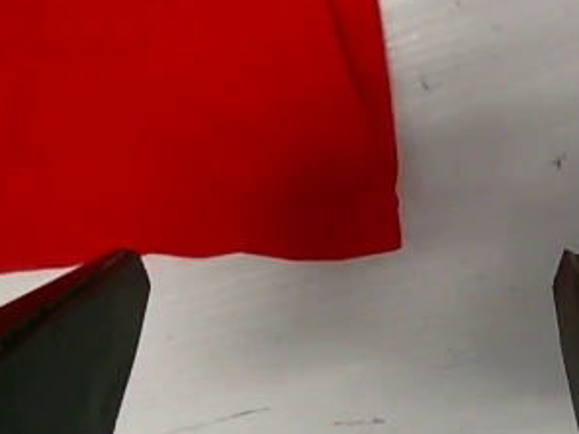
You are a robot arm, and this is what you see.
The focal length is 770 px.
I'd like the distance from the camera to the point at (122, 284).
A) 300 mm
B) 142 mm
B
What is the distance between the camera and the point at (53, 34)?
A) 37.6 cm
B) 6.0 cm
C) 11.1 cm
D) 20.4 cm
D
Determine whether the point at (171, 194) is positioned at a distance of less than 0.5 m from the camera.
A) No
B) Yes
B
